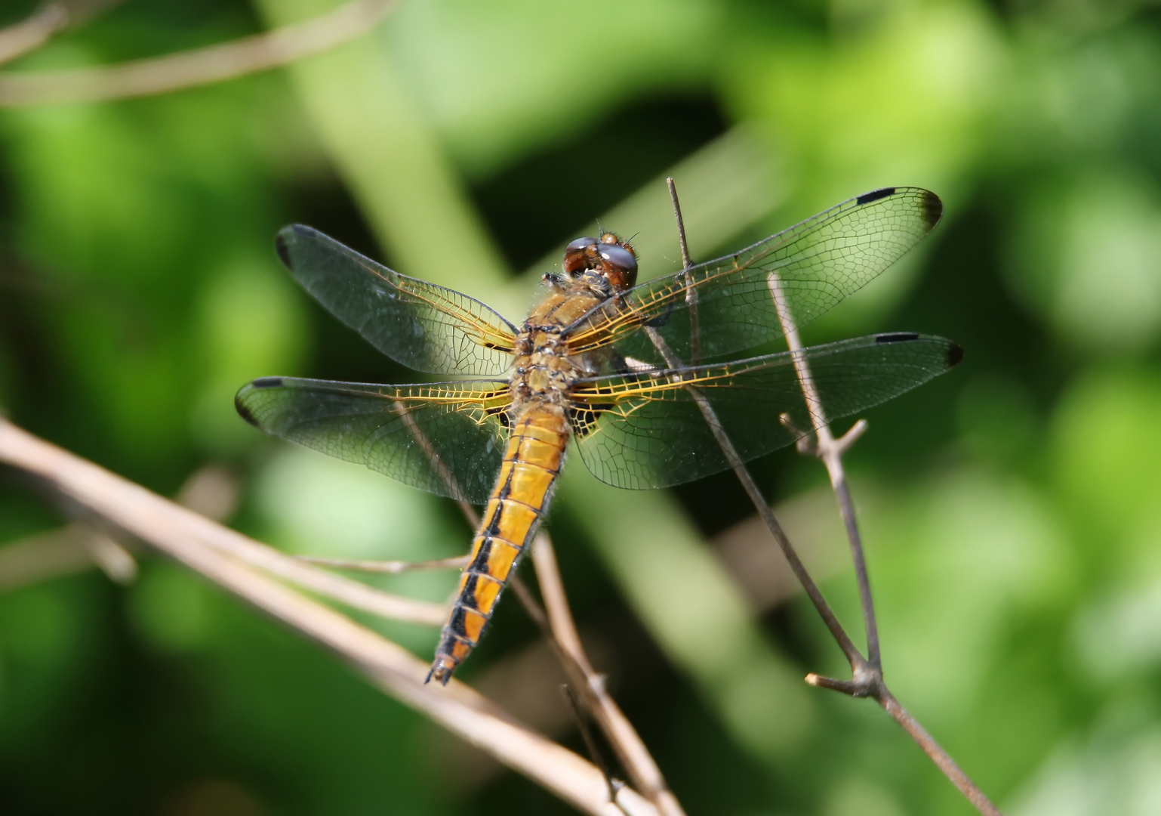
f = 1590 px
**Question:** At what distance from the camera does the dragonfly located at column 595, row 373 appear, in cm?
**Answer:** 15.9 cm.

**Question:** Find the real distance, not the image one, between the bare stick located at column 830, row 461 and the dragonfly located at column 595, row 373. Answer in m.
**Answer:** 0.039 m.

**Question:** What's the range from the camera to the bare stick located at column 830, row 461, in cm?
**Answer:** 12.5 cm.

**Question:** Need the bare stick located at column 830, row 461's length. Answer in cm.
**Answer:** 3.2 cm.

